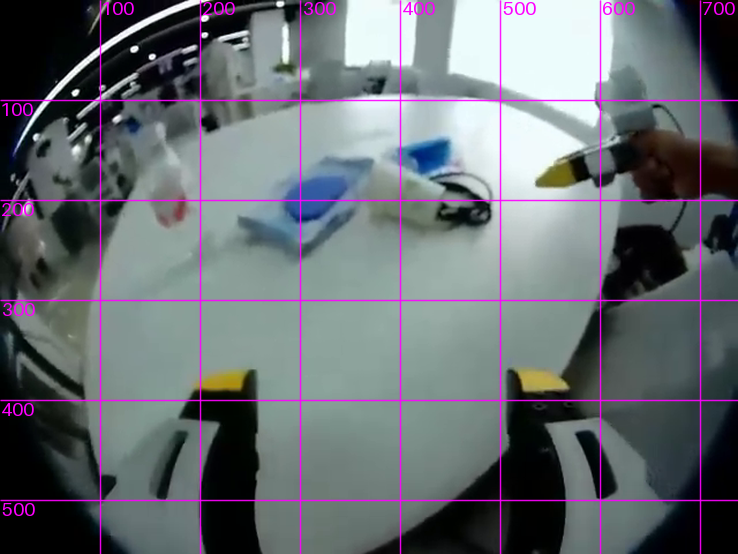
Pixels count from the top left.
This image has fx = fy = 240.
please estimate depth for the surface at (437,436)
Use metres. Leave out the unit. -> 0.144
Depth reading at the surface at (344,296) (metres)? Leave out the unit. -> 0.224
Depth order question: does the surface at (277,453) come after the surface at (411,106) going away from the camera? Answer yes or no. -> no
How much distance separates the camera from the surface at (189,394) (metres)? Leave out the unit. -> 0.144
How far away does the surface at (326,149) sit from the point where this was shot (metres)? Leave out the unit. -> 0.464
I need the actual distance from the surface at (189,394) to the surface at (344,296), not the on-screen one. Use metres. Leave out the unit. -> 0.176
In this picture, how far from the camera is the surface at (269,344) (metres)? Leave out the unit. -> 0.187
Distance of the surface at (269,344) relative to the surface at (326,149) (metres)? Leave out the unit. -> 0.423
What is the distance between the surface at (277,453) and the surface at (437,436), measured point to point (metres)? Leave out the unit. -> 0.116
